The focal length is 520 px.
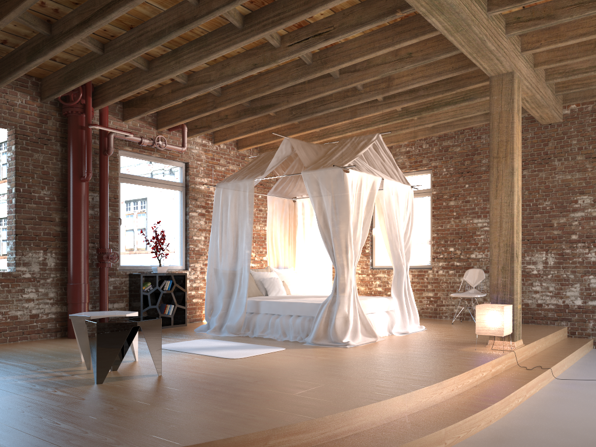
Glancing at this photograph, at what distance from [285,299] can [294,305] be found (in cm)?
39

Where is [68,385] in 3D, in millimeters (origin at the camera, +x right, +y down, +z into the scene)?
(-1794, 1271, 4043)

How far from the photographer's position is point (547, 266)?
7849 millimetres

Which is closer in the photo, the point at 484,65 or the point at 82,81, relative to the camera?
the point at 484,65

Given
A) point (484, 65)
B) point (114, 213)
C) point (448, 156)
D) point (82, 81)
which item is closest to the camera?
point (484, 65)

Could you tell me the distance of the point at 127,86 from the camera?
685 centimetres

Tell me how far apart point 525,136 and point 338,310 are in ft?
15.1

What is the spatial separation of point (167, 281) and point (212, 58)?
11.7 ft

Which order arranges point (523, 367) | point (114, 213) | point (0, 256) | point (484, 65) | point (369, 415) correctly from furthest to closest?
point (0, 256)
point (114, 213)
point (484, 65)
point (523, 367)
point (369, 415)

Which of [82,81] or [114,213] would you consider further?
[114,213]

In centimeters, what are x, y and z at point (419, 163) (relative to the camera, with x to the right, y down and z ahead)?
(220, -108, 938)

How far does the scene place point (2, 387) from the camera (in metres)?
4.02

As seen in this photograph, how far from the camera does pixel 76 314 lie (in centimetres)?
487

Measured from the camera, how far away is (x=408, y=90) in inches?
299

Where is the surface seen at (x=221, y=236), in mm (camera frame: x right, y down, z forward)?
(-1071, 185, 7274)

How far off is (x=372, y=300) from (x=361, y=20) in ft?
11.1

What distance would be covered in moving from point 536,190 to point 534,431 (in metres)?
5.30

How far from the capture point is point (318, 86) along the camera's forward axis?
23.5 feet

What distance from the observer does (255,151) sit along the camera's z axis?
1012cm

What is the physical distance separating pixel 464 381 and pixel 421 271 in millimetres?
4966

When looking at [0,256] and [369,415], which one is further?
[0,256]

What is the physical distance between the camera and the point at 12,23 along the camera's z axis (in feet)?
18.5

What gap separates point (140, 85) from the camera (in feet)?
21.9
